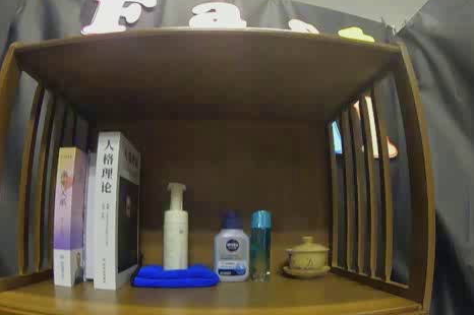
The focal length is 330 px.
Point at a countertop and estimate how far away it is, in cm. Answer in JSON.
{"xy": [272, 301], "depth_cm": 41.2}
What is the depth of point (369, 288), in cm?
45.5
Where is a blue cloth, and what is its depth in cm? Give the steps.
Location: (176, 274)
Opposite edges: (133, 276), (218, 276)
Apparent size = 218 - 133 = 85 px
Real size ≈ 13.3 cm
Depth = focal length × real size / apparent size = 330 × 13.3 / 85 = 51.6 cm
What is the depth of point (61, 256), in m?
0.451
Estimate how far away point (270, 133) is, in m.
0.710
